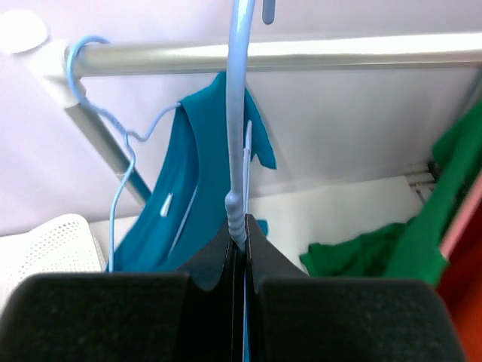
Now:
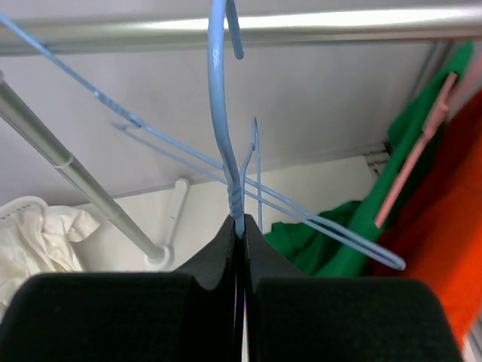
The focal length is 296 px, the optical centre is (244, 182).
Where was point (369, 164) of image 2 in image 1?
[411, 184]
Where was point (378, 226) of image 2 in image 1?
[445, 256]
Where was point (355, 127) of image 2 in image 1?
[396, 146]
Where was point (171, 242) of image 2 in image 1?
hidden
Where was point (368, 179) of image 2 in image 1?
[411, 201]
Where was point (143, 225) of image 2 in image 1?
hidden
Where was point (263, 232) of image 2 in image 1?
[299, 252]
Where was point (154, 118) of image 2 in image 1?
hidden
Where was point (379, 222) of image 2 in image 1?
[447, 251]
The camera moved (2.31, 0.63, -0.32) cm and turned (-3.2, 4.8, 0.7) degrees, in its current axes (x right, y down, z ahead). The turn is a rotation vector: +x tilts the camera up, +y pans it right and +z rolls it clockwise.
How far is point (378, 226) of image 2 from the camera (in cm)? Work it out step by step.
Match in image 1: (445, 256)
Lens distortion: small
With the camera's turn undone = (445, 256) rotated by (3.2, -4.8, -0.7) degrees = (409, 233)
Shift in x = 409 - 378 = 31 px
Pixels from centre = 409 - 244 = 165 px
Depth = (focal length · move right - pixels from centre · move ahead) / shift = (296 · 2.31 - 165 · (-0.32)) / 31 = (683.76 - (-52.8)) / 31 = 736.56 / 31 = 23.8 cm
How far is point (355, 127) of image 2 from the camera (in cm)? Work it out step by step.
Match in image 1: (396, 146)
Lens distortion: small
With the camera's turn undone = (396, 146) rotated by (3.2, -4.8, -0.7) degrees = (366, 129)
Shift in x = 366 - 355 = 11 px
Pixels from centre = 366 - 244 = 122 px
Depth = (focal length · move right - pixels from centre · move ahead) / shift = (296 · 2.31 - 122 · (-0.32)) / 11 = (683.76 - (-39.04)) / 11 = 722.8 / 11 = 65.7 cm
